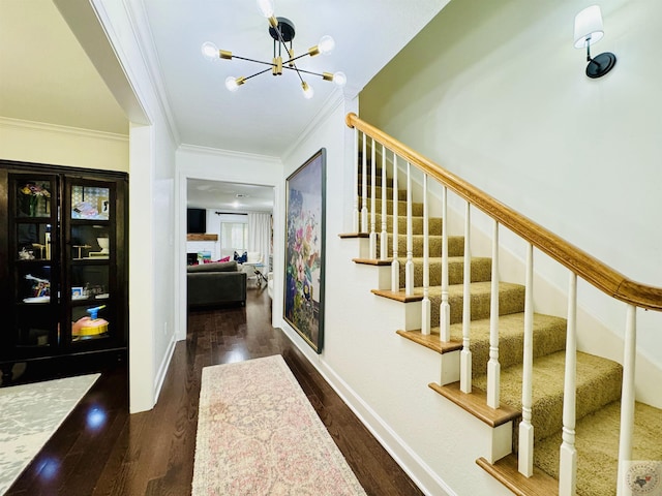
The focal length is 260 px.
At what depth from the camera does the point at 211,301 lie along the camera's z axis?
4.70 m

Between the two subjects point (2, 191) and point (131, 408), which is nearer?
point (131, 408)

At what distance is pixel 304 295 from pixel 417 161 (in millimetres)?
1944

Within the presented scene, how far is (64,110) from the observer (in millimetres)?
2273

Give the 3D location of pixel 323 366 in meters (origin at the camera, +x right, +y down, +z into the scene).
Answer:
(-0.07, 1.11, 2.49)

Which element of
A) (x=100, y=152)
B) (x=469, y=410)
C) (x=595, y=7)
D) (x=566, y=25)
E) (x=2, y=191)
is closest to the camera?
(x=469, y=410)

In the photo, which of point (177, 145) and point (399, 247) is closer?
point (399, 247)

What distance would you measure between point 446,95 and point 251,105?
1821mm

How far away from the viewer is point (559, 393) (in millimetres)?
1202

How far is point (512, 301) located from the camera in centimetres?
188

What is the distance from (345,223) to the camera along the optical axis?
7.04ft

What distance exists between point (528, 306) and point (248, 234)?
9.78m

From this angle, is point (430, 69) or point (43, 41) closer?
point (43, 41)

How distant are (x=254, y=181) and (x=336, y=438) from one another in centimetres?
310

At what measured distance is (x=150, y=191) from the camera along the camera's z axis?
190 cm

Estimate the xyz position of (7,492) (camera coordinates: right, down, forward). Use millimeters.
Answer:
(-1589, 1203, 1301)

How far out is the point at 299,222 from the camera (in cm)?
304

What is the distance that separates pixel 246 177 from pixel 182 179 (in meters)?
0.77

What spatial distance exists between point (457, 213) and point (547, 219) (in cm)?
77

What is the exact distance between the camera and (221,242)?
9578 mm

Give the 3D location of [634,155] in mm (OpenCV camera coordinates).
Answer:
(1652, -504, 1439)

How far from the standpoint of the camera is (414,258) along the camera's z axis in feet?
6.47

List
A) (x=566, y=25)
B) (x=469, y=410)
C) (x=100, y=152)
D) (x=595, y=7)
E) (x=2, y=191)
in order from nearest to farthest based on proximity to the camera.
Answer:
1. (x=469, y=410)
2. (x=595, y=7)
3. (x=566, y=25)
4. (x=2, y=191)
5. (x=100, y=152)
